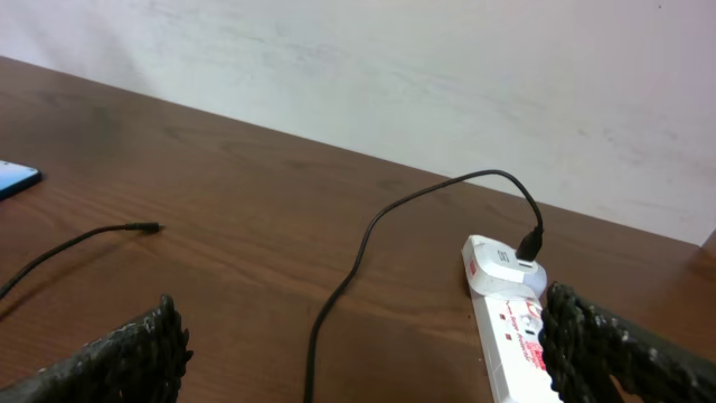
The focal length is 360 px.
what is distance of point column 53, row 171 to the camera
It's about 40.1 centimetres away.
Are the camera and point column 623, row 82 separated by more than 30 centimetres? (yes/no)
Yes
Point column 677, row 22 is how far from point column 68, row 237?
They're about 75.3 centimetres apart.
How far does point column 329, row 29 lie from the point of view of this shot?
Approximately 53.1 centimetres.
